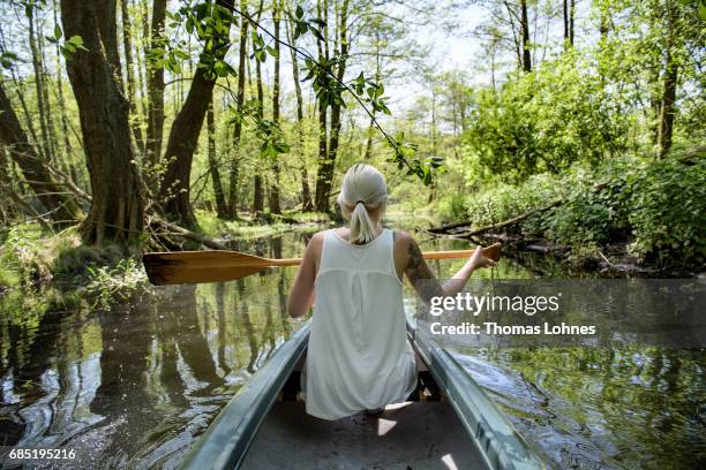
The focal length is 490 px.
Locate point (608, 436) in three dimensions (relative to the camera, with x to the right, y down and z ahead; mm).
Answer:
(1489, 1173, 2846)

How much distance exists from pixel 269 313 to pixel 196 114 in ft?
21.2

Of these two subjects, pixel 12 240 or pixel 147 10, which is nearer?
pixel 12 240

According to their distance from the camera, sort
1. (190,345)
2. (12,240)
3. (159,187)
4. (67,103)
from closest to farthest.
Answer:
(190,345) < (12,240) < (159,187) < (67,103)

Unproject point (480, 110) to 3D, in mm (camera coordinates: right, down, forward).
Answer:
(3567, -3503, 13664)

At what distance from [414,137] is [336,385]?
32.2m

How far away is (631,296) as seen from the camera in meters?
6.12

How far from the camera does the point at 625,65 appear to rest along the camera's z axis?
30.4 feet

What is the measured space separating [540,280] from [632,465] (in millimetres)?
5161

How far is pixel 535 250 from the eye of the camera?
1105 cm

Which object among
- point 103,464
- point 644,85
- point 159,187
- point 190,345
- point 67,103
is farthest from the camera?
point 67,103

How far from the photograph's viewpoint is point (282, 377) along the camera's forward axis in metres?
2.39

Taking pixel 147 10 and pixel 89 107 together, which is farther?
pixel 147 10

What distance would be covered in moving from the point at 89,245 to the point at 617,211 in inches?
350

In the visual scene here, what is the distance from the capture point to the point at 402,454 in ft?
7.29

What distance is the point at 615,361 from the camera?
4.07 metres

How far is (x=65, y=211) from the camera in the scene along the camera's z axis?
32.4 ft

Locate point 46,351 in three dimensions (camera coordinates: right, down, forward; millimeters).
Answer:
(-2884, 1103, 4598)

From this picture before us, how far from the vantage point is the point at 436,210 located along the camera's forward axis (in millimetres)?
28594

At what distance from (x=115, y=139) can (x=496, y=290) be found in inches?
262

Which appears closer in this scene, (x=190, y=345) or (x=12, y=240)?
(x=190, y=345)

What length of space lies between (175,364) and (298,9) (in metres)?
3.25

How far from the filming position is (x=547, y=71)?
12.1 m
